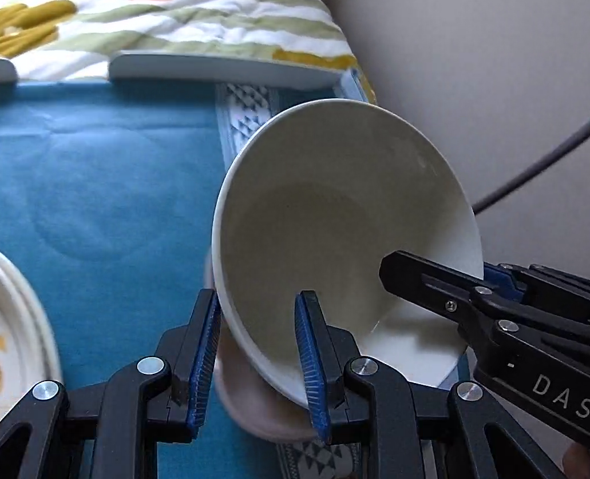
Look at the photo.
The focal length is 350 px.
**depth from camera for the surface at (321, 264)
In centimeters, please.**
14.3 cm

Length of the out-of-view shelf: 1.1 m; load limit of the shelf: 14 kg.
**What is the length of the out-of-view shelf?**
1.1 m

**Pick the farther one: the large white bowl at (344, 227) or the surface at (30, 44).**
the surface at (30, 44)

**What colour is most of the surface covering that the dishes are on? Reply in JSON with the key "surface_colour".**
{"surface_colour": "blue"}

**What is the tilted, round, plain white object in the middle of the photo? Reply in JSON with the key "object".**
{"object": "bowl"}

**Let me know the depth of the point at (167, 67). In centimeters, please.**
30.2 cm

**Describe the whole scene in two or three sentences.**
A black robotic gripper reaches in from the bottom and right, with one finger inside a tilted, plain white bowl. Beneath the bowl is a pinkish dish, and part of another pale dish shows at the left edge. They are on a blue covering with a patterned border, with striped fabric at the top and a plain grey surface to the right.

